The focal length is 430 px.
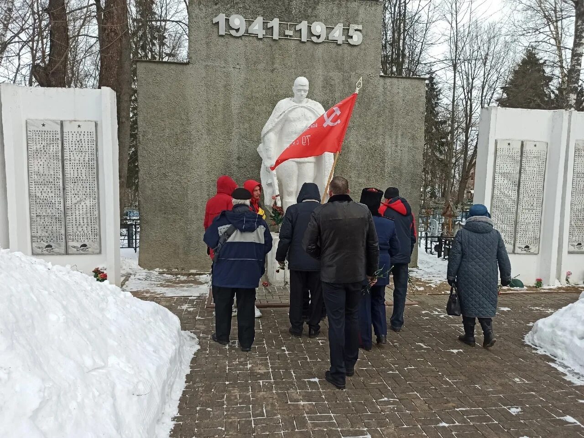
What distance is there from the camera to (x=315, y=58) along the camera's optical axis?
31.4 ft

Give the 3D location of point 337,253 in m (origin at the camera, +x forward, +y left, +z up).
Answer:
(3.85, -0.40, -0.30)

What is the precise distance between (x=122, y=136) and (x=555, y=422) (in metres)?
11.5

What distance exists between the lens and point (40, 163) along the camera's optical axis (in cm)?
706

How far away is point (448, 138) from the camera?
890 inches

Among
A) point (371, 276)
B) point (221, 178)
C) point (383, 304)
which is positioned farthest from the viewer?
point (221, 178)

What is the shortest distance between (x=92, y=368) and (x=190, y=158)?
22.2ft

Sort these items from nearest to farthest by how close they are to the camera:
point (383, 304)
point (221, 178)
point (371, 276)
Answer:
1. point (371, 276)
2. point (383, 304)
3. point (221, 178)

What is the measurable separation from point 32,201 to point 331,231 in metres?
5.62

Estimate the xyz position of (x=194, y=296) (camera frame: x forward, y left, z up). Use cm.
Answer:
(718, 162, -128)

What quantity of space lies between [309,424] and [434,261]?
8669 mm

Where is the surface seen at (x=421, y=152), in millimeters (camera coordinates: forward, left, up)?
(10078, -3002, 1557)

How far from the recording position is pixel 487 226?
494 centimetres

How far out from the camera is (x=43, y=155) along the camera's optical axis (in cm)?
706

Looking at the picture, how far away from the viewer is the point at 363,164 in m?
9.93

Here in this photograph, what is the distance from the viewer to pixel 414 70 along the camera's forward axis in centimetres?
1898

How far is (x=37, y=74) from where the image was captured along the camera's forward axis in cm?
923

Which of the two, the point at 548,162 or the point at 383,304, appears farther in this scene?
the point at 548,162

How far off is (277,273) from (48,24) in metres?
7.01

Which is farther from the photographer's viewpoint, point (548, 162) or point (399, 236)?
point (548, 162)

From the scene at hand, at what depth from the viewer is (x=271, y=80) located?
31.2 ft

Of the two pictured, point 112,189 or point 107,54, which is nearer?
point 112,189

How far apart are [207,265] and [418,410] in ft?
21.9
